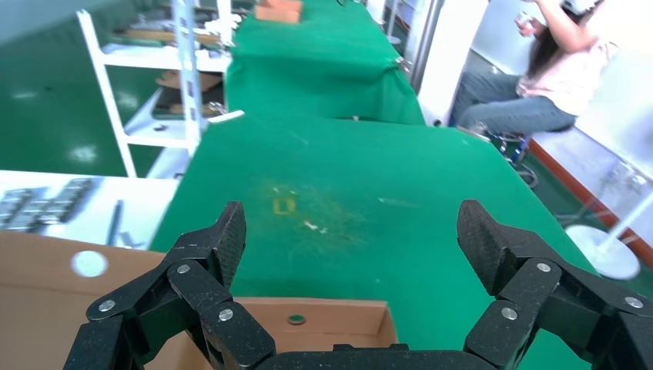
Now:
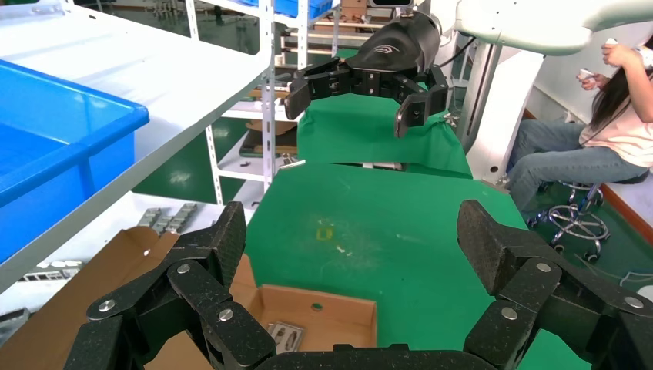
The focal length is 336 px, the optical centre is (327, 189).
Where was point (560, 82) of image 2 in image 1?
[486, 35]
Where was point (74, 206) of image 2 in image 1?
out of view
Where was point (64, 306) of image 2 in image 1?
out of view
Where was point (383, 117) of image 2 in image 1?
[328, 63]
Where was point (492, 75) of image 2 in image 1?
[436, 20]
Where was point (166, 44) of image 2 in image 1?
out of view
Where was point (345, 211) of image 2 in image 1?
[307, 173]
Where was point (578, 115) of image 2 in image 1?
[503, 69]
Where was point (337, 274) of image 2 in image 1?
[313, 261]
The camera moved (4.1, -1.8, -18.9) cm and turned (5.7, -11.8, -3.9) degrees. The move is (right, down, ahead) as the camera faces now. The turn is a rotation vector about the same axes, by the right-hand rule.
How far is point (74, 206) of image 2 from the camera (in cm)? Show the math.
In image 1: out of view, so can't triangulate
Depth by eye ≈ 28.2 cm
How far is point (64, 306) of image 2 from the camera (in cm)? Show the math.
In image 1: out of view, so can't triangulate
Depth by eye ≈ 38.0 cm
